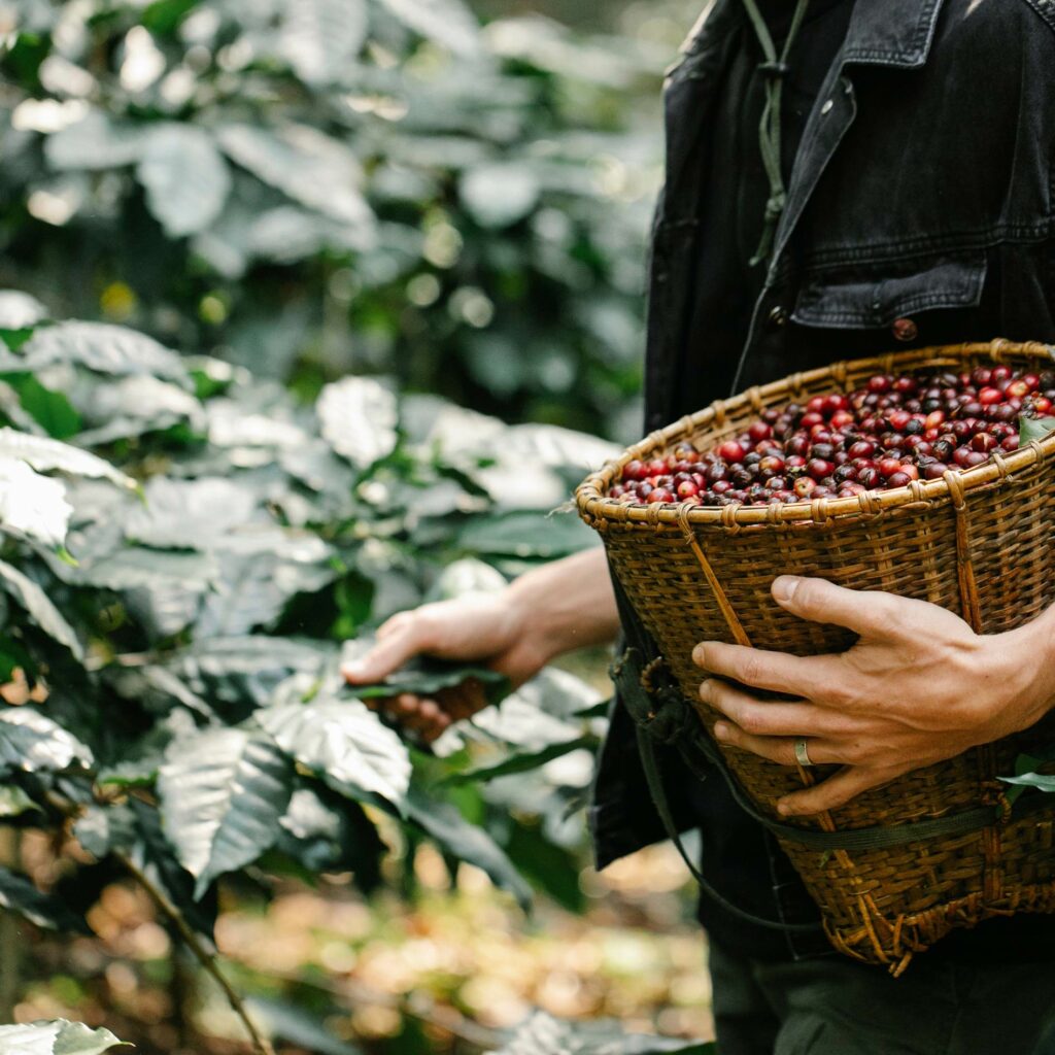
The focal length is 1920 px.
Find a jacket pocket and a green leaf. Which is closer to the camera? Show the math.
Jacket pocket: pixel (888, 295), depth ≈ 114.8 cm
Green leaf: pixel (101, 351), depth ≈ 134.9 cm
Depths: 114.8 < 134.9
Closer: jacket pocket
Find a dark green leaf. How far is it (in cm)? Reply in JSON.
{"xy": [222, 798], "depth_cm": 118.0}
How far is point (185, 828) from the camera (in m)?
1.162
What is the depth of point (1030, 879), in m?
1.094
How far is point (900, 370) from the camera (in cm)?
115.3
